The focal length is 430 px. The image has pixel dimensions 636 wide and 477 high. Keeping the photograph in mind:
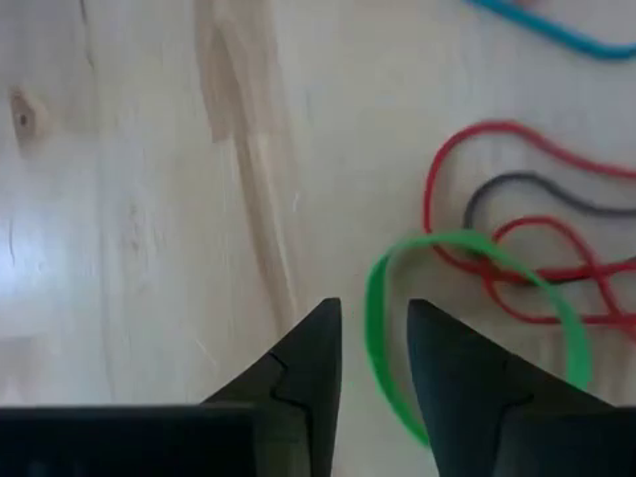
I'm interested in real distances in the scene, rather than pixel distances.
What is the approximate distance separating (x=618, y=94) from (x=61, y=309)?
16.6 centimetres

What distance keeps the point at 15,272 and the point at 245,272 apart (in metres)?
0.079

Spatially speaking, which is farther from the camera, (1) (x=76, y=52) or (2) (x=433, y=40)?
(1) (x=76, y=52)

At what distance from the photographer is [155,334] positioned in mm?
130

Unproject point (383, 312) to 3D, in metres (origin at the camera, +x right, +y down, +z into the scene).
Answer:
(0.018, 0.020, 0.114)

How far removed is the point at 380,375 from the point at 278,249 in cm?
4.4

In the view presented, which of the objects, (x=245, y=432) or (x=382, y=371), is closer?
(x=245, y=432)

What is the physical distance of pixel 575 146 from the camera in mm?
101

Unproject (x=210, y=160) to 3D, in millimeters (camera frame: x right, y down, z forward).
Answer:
(-30, -22, 123)

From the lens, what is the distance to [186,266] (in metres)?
0.126

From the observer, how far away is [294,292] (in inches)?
4.69

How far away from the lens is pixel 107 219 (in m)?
0.131

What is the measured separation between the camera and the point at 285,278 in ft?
0.392

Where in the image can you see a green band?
(375, 318)

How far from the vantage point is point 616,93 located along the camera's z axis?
98mm

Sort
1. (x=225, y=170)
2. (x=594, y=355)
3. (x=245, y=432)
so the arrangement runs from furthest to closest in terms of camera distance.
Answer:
(x=225, y=170) → (x=594, y=355) → (x=245, y=432)

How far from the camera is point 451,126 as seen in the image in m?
0.107

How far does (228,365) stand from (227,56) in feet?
0.286
